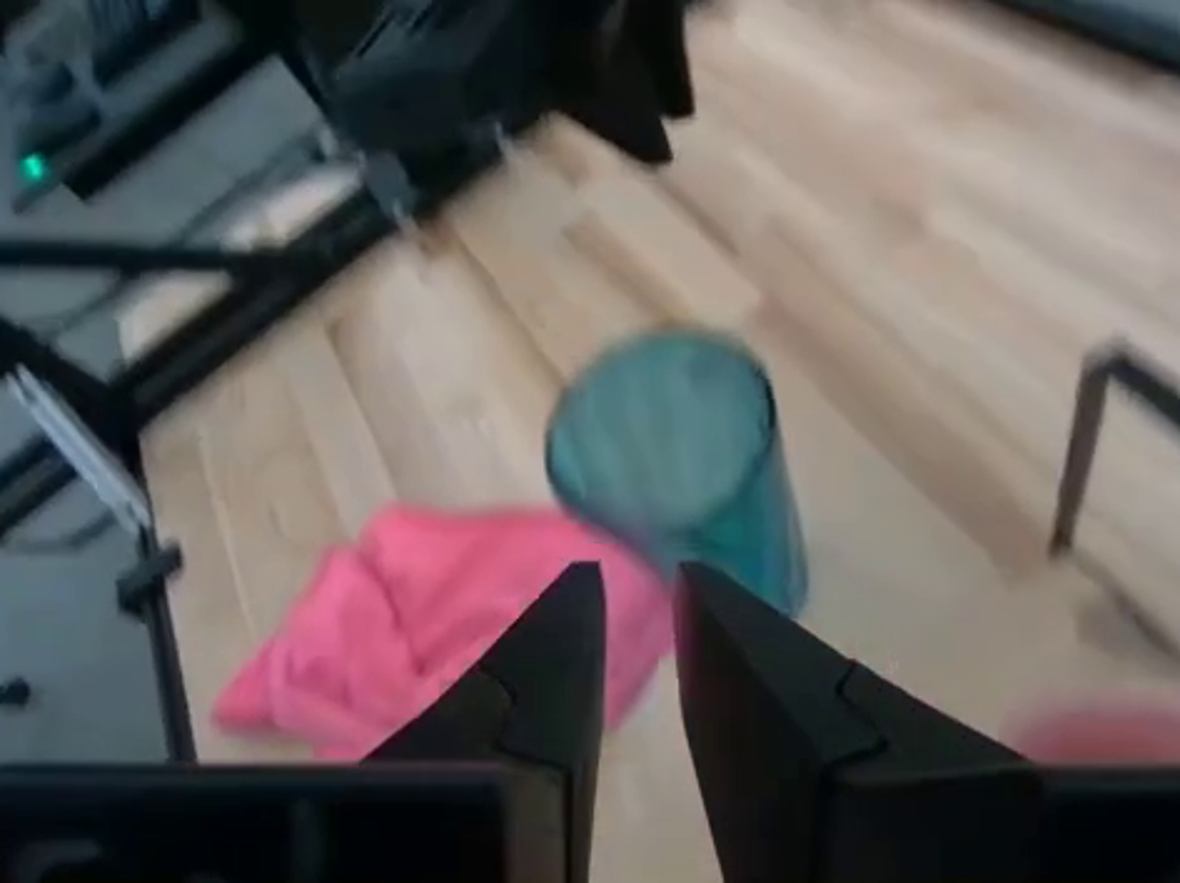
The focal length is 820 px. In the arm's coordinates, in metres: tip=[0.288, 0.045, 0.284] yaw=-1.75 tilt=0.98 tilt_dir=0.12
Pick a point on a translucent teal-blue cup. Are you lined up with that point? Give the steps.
Translucent teal-blue cup: at (664, 447)
Where the gripper would land if lowered straight down: (887, 844)
Offset right in the picture ≈ -0.044 m
Offset up in the picture ≈ 0.126 m
Picture right, in the arm's axes = (cos(yaw), sin(yaw)) = (cos(-1.75), sin(-1.75)) = (-0.178, -0.984)
Picture up, in the arm's axes = (-sin(yaw), cos(yaw)) = (0.984, -0.178)
Move = offset right × picture right + offset up × picture up = -0.044 × (-0.178, -0.984) + 0.126 × (0.984, -0.178) = (0.132, 0.021) m
Goal = tip + move = (0.288, 0.045) + (0.132, 0.021) = (0.420, 0.066) m
Length of the move = √(0.132² + 0.021²) = 0.134 m
Lined up (within 0.02 m)? 0.134 ≥ 0.02, so no
